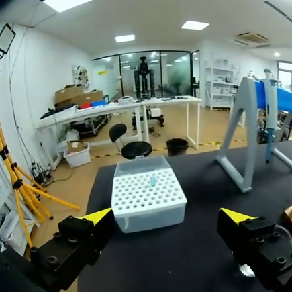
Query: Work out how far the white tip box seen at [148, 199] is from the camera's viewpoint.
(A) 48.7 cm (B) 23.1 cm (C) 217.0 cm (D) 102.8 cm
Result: B
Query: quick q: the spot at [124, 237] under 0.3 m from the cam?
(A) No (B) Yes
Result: B
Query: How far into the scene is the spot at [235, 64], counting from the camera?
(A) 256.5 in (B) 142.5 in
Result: B
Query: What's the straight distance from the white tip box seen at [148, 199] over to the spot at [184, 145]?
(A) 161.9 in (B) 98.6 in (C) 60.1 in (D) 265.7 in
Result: C
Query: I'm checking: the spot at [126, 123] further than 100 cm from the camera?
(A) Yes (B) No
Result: A
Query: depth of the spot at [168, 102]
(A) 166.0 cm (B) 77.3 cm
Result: A
